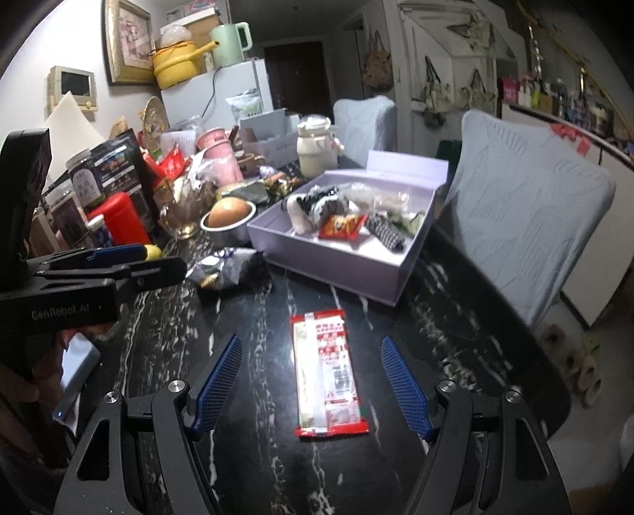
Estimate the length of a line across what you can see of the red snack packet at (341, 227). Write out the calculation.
Real span ≈ 6.2 cm
Endpoints: (321, 227), (362, 227)
Span in pixels = 362 - 321 = 41 px
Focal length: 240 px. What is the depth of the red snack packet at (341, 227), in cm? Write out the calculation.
Distance from the camera = focal length × real span / span in pixels = 240 × 6.2 / 41 = 36.3 cm
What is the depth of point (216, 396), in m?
0.083
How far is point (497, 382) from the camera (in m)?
0.170
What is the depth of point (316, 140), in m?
0.518
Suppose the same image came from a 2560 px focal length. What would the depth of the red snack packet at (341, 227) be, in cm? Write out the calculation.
Distance from the camera = focal length × real span / span in pixels = 2560 × 6.2 / 41 = 387.1 cm
